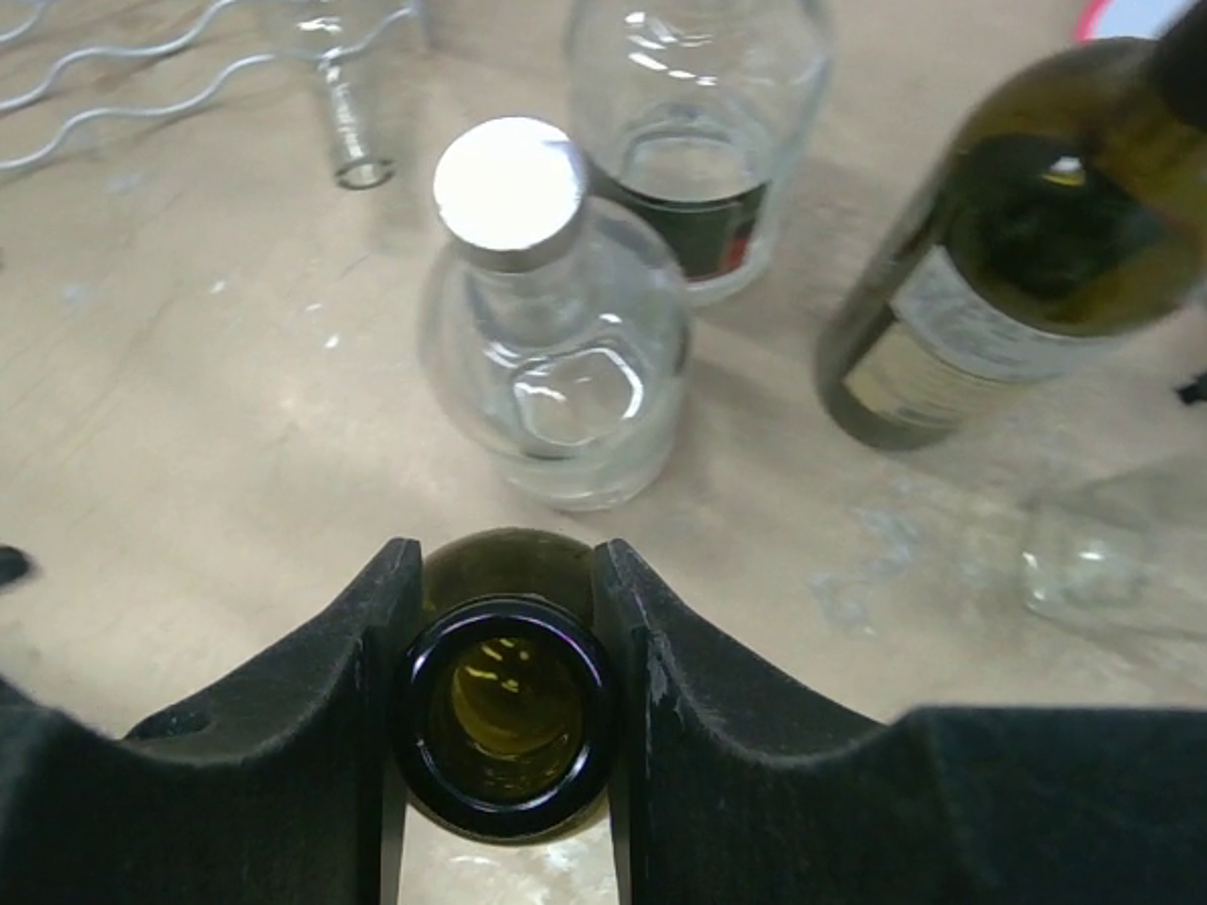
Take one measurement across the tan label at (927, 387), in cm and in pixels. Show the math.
True span ≈ 4.4 cm
Endpoints: (863, 356), (981, 414)
Span in the image = √((981 - 863)² + (414 - 356)²) = 131 px
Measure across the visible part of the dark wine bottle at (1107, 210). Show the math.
True span ≈ 6.8 cm
Endpoints: (1020, 73), (1171, 310)
Span in the image = √((1171 - 1020)² + (310 - 73)²) = 281 px
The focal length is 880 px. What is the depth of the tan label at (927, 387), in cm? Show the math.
Distance from the camera = focal length × true span / span in the image = 880 × 4.4 / 131 = 29.6 cm
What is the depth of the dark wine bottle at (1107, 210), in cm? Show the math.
Distance from the camera = focal length × true span / span in the image = 880 × 6.8 / 281 = 21.3 cm
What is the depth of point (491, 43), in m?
0.46
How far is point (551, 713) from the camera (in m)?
0.12
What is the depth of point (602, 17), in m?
0.29
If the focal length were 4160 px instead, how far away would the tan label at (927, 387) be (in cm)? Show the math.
Distance from the camera = focal length × true span / span in the image = 4160 × 4.4 / 131 = 139.7 cm
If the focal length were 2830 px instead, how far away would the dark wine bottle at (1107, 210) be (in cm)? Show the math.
Distance from the camera = focal length × true span / span in the image = 2830 × 6.8 / 281 = 68.5 cm
